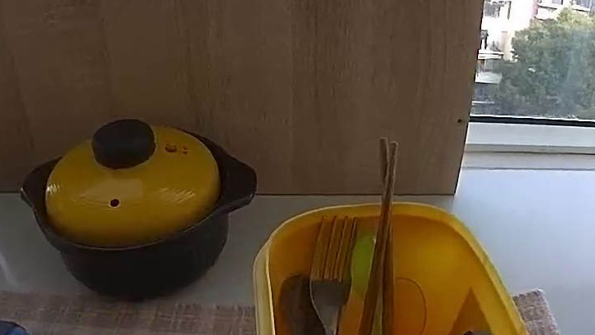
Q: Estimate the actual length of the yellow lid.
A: About 14.1cm
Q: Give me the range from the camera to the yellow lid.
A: About 36.9cm
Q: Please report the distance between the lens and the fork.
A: About 27.3cm
